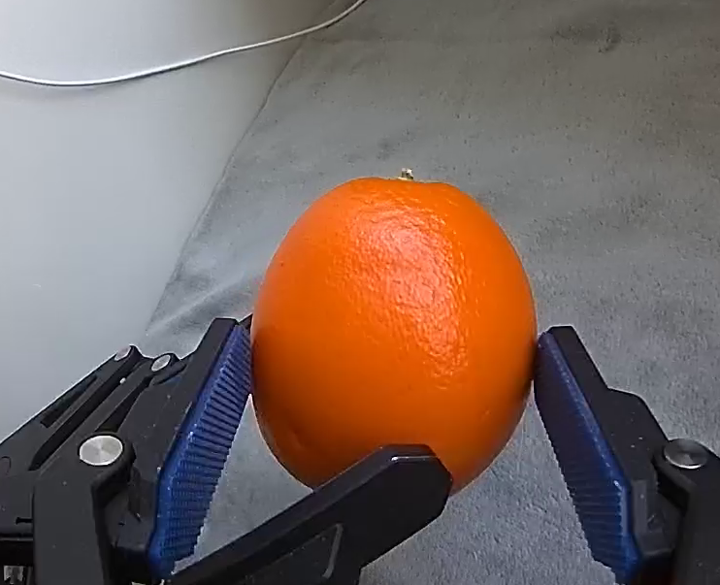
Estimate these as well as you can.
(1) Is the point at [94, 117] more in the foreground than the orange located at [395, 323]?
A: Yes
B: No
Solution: B
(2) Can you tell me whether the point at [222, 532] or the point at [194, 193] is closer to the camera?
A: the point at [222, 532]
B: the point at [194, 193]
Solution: A
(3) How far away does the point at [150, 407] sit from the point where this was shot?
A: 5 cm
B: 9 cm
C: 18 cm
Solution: B
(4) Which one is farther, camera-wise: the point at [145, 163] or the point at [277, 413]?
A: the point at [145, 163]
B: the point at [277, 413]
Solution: A
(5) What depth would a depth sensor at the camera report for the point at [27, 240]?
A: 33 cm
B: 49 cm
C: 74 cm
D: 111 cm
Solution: A
